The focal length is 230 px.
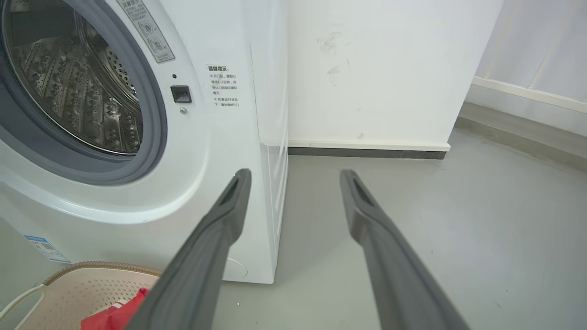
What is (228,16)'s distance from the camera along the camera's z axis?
22.1 centimetres

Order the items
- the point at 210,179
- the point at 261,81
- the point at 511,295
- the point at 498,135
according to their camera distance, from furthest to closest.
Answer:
the point at 498,135 > the point at 511,295 > the point at 210,179 > the point at 261,81

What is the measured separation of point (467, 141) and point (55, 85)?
1.527m

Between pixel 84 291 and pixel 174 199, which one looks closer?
pixel 174 199

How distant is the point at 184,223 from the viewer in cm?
41.5

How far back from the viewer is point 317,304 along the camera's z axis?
1.717 feet

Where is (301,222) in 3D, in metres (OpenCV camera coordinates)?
(0.030, 0.191, 0.725)

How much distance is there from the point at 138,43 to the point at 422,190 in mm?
903

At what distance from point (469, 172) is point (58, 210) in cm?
127.6

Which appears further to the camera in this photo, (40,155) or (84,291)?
(84,291)

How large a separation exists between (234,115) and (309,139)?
0.716m

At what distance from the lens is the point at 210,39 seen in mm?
234

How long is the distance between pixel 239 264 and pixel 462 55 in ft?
3.116

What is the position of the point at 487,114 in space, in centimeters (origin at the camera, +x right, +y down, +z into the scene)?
(108.2, -26.5, 121.5)

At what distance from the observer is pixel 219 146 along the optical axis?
12.29 inches

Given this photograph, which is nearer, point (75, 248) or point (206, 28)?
point (206, 28)

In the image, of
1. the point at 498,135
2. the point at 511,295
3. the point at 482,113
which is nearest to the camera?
the point at 511,295

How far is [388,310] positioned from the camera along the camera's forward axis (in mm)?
64

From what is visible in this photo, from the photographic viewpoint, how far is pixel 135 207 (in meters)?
0.430

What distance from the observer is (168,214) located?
1.317 feet

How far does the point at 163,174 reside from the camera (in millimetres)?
378

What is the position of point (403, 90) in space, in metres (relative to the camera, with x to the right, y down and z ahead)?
(0.413, -0.268, 0.828)

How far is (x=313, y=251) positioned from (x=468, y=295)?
1.273ft
